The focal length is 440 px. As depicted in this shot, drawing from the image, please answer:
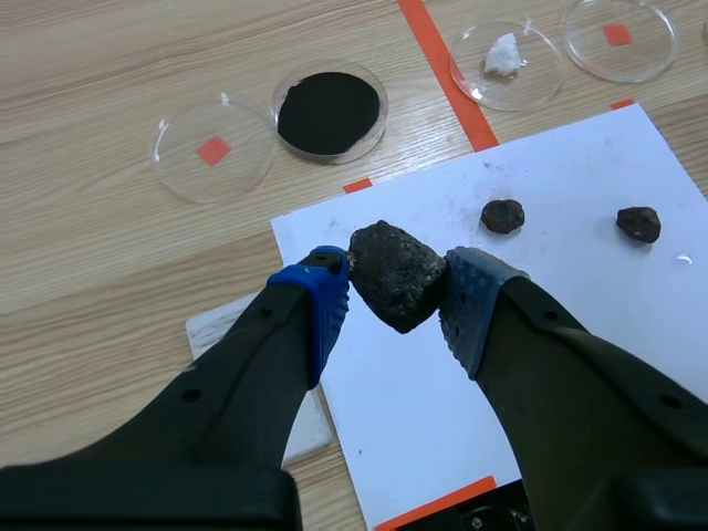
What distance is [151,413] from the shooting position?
7.3 centimetres

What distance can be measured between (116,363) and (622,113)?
0.41 meters

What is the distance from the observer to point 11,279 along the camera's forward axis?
295 millimetres

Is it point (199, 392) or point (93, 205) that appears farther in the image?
point (93, 205)

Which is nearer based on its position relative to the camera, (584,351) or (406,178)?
(584,351)

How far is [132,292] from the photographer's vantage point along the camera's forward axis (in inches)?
11.43

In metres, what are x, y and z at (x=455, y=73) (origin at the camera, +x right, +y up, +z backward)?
(0.078, 0.161, -0.348)

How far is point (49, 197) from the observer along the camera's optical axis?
315mm

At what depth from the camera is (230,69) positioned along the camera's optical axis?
1.156 feet

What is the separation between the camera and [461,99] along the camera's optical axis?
34.0 cm

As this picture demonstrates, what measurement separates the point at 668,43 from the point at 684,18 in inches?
1.30

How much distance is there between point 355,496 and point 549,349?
0.644ft

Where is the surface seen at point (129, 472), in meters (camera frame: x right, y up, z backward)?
(-0.027, -0.023, -0.051)

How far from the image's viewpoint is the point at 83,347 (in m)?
0.28

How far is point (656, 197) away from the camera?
1.016 ft

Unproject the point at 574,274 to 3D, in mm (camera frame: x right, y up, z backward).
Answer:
(146, -1, -291)

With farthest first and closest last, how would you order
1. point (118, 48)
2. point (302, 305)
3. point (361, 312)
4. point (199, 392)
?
point (118, 48), point (361, 312), point (302, 305), point (199, 392)

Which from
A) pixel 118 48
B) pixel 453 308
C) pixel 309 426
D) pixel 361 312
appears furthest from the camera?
pixel 118 48

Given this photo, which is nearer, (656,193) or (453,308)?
(453,308)

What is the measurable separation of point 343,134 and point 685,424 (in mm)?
295

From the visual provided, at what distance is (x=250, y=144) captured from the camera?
328 millimetres

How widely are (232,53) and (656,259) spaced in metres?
0.36

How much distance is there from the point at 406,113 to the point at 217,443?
1.021 ft
